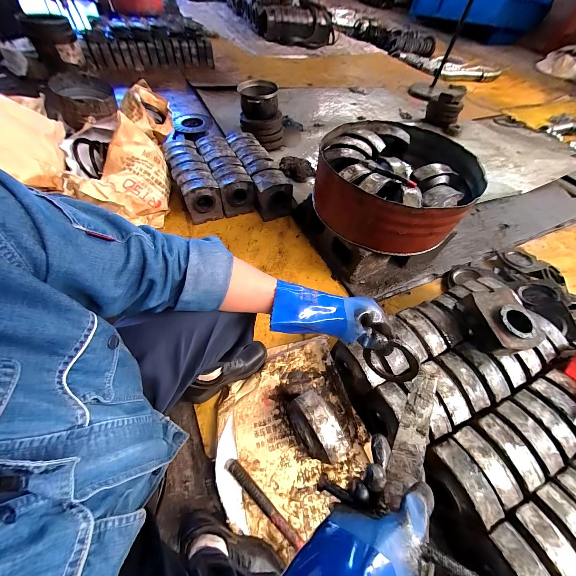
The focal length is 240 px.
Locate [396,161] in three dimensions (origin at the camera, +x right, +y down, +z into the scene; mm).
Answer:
(377, -439, 847)

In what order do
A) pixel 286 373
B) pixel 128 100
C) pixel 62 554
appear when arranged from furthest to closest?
pixel 128 100 > pixel 286 373 > pixel 62 554

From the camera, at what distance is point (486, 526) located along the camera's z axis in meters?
0.501

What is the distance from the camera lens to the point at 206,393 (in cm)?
69.4

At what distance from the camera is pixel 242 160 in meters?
1.261

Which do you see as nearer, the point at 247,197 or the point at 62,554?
the point at 62,554

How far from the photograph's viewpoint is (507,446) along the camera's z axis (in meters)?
0.575

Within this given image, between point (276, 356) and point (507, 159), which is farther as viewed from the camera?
point (507, 159)

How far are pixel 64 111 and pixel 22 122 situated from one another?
27.3cm

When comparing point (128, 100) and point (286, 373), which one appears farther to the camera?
point (128, 100)

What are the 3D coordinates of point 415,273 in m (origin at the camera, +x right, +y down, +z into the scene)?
(0.543, -0.060, 1.037)

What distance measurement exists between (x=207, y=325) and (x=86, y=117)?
132.1 cm

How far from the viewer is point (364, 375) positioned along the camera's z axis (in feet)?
2.156

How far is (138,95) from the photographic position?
1.421m

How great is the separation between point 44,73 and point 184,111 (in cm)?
88.8

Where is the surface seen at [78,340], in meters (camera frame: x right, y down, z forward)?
(-0.194, 0.049, 0.226)

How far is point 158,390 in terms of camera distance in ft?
1.329

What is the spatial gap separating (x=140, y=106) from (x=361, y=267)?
144.7 centimetres

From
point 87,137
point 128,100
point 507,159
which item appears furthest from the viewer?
point 507,159

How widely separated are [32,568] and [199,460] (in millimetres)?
578

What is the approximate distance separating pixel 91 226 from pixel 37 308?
0.088m

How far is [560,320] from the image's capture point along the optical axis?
2.639 ft

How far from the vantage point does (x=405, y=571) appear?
0.213m
